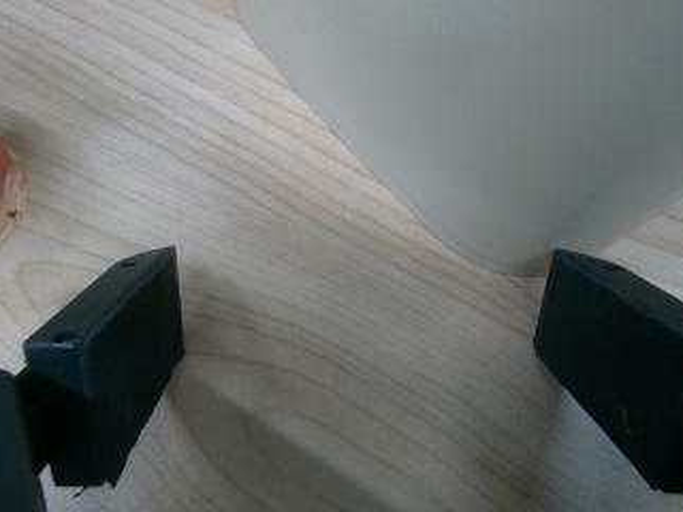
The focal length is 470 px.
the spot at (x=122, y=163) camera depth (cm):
12.1
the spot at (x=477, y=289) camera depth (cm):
10.9
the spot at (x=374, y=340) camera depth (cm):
10.2
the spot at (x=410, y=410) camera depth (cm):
9.6
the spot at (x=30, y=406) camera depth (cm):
5.7
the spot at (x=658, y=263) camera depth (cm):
11.6
